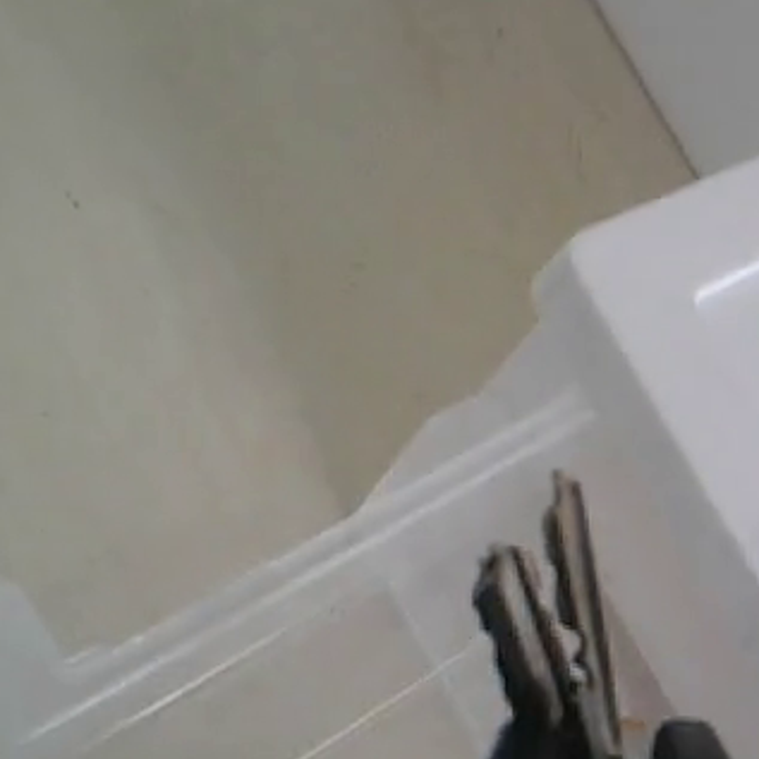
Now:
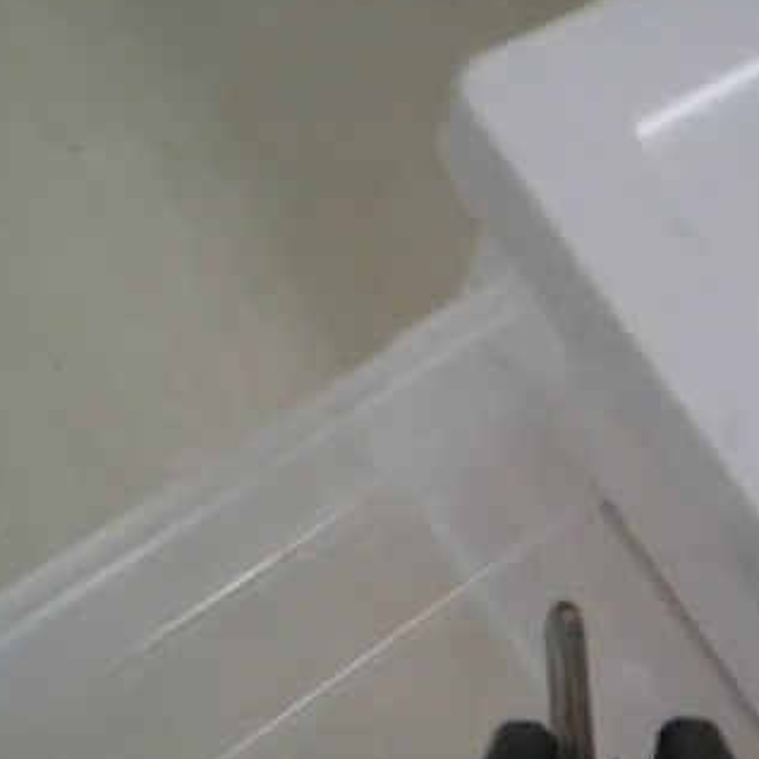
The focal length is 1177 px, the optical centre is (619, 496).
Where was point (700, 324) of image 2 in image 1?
[737, 452]
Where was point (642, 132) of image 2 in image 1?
[699, 299]
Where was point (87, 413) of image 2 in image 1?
[77, 458]
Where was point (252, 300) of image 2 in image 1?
[240, 368]
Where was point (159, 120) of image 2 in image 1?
[166, 195]
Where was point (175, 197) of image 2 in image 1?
[176, 267]
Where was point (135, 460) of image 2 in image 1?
[119, 507]
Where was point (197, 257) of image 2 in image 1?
[192, 324]
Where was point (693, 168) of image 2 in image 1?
[734, 331]
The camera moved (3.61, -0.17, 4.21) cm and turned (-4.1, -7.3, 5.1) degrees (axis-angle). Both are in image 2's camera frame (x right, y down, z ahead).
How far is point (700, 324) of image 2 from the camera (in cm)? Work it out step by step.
Match in image 1: (737, 452)
Lens distortion: small
Corrected for the turn = (737, 452) rotated by (4.1, 7.3, -5.1) degrees = (884, 348)
Disparity in x = 884 - 700 = 184 px
Pixels from centre = 884 - 619 = 265 px
Depth = (focal length * move right - pixels from centre * move ahead) / disparity = (1177 * 3.61 - 265 * 4.21) / 184 = (4248.97 - 1115.65) / 184 = 3133.32 / 184 = 17.0 cm
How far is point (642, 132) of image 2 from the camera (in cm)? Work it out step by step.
Match in image 1: (699, 299)
Lens distortion: small
Corrected for the turn = (699, 299) rotated by (4.1, 7.3, -5.1) degrees = (832, 194)
Disparity in x = 832 - 642 = 190 px
Pixels from centre = 832 - 619 = 213 px
Depth = (focal length * move right - pixels from centre * move ahead) / disparity = (1177 * 3.61 - 213 * 4.21) / 190 = (4248.97 - 896.73) / 190 = 3352.24 / 190 = 17.6 cm
